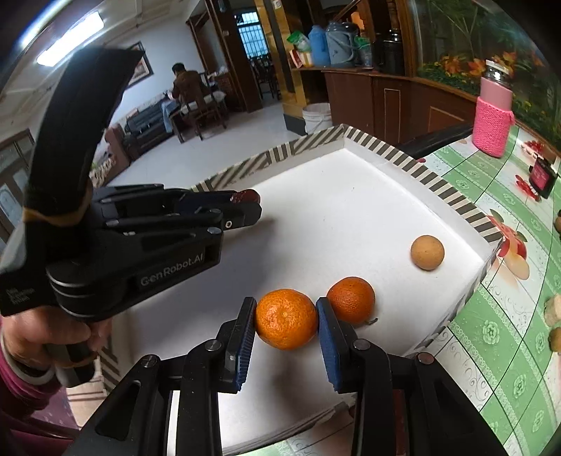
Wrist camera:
1. which is nearer, the spot at pixel (338, 115) or the spot at pixel (121, 121)
A: the spot at pixel (338, 115)
B: the spot at pixel (121, 121)
A
2. Can you estimate how far the spot at pixel (338, 115) is from the spot at pixel (140, 226)?
A: 65 inches
B: 127 inches
C: 247 inches
D: 481 inches
A
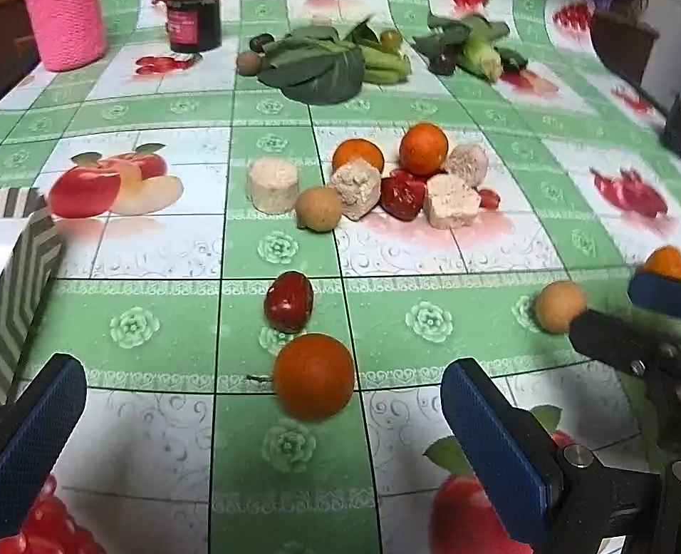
3. which is nearer, the spot at pixel (120, 184) or the spot at pixel (361, 398)
A: the spot at pixel (120, 184)
B: the spot at pixel (361, 398)
B
4. Can you estimate how far the spot at pixel (75, 465) is from the spot at pixel (605, 416)?
A: 9 inches
B: 3 inches
C: 1 inch
D: 5 inches
A
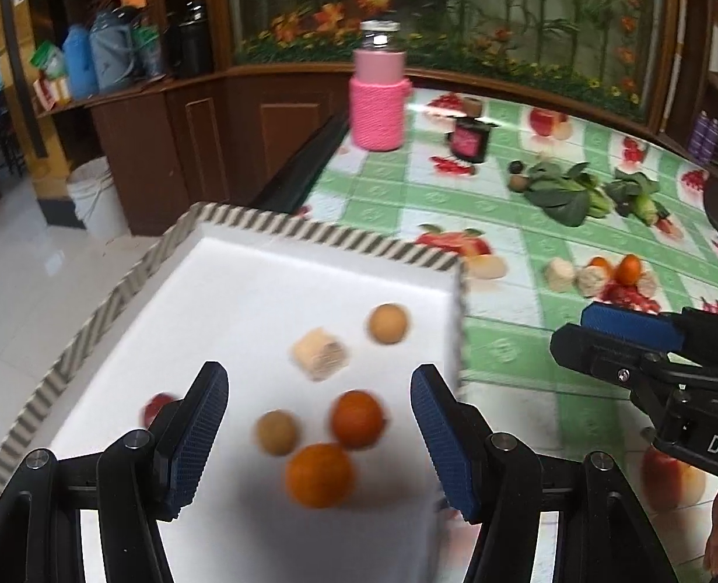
5. which is nearer, the spot at pixel (273, 523) or the spot at pixel (468, 38)
A: the spot at pixel (468, 38)
B: the spot at pixel (273, 523)
B
6. Can you estimate how far the spot at pixel (273, 523) is from the spot at pixel (525, 246)?
A: 9 inches
B: 13 inches
C: 6 inches
D: 19 inches
B
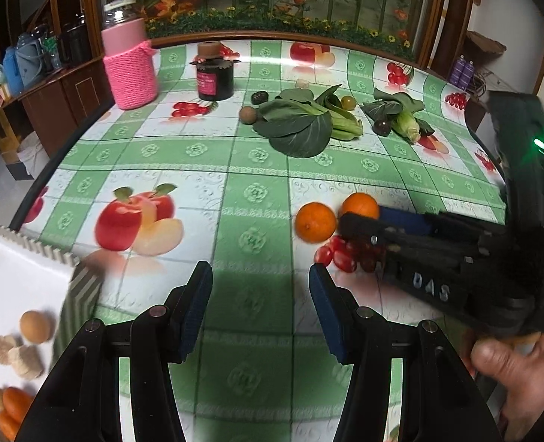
7. which is nearer, the spot at pixel (372, 192) or the spot at pixel (251, 272)
A: the spot at pixel (251, 272)
B: the spot at pixel (372, 192)
A
8. Can you estimate how far the spot at pixel (112, 353) is from the spot at pixel (311, 166)?
A: 9 inches
B: 14 inches
A
